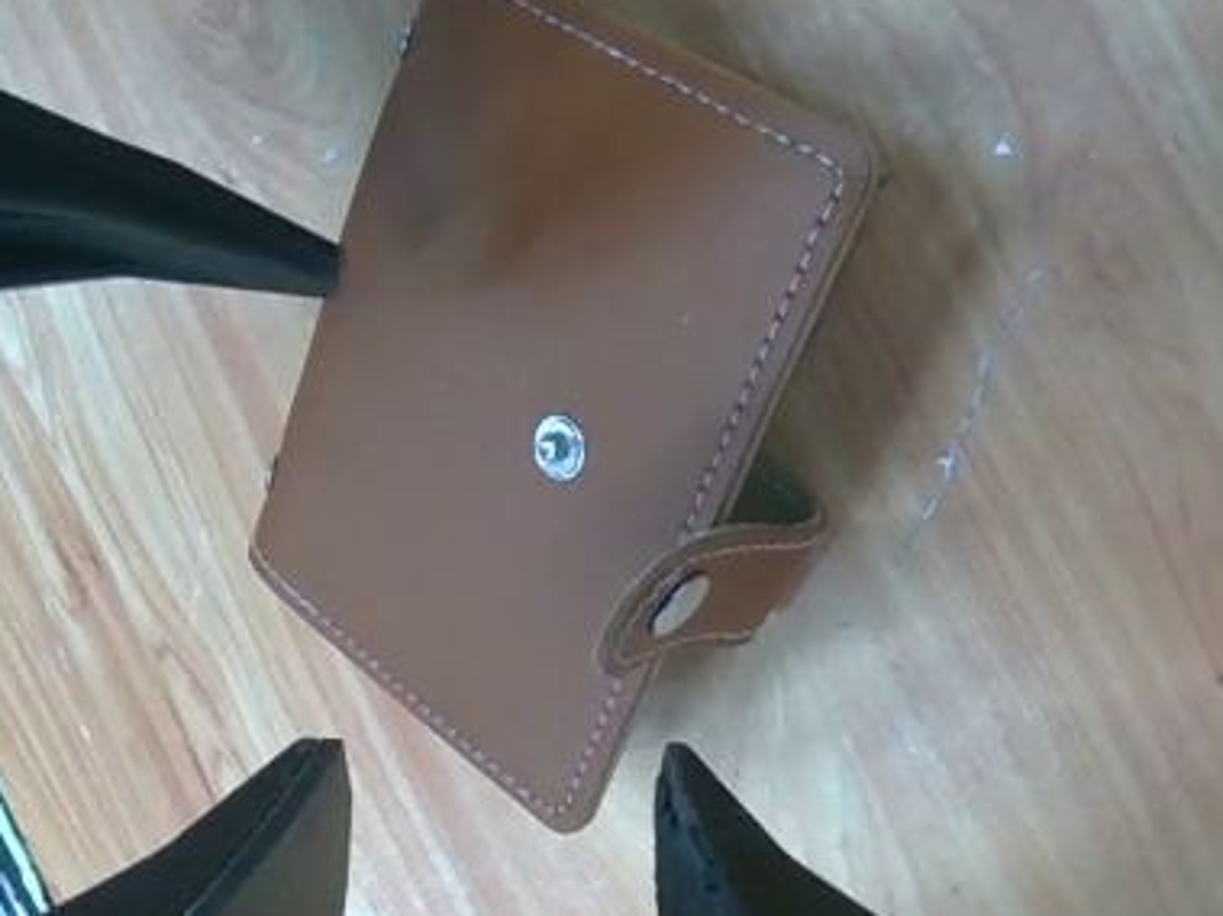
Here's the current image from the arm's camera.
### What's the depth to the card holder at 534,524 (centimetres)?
roughly 19.4 centimetres

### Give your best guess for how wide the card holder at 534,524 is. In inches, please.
roughly 3.0 inches

